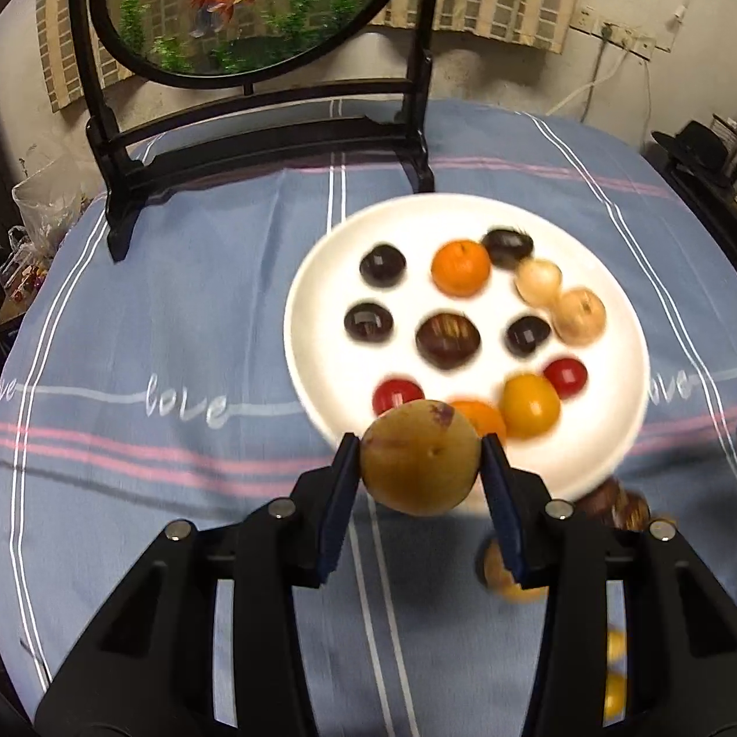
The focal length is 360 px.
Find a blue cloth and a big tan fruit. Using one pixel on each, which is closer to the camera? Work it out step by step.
Blue cloth: pixel (185, 307), depth ≈ 23.9 cm
Big tan fruit: pixel (419, 458), depth ≈ 10.5 cm
Comparison: 10.5 < 23.9
Closer: big tan fruit
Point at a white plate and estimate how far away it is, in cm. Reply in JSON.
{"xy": [325, 284], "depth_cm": 24.3}
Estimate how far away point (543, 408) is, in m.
0.190
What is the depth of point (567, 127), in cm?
47.1
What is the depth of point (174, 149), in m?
0.272
